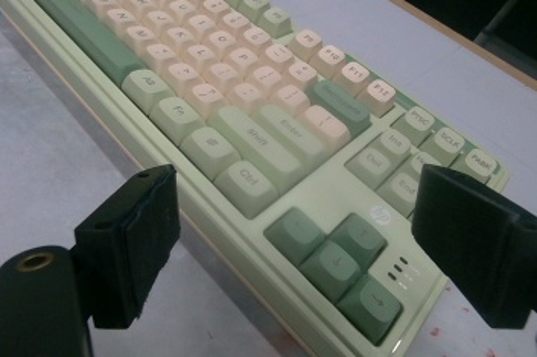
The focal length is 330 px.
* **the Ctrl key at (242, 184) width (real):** 0.022 metres
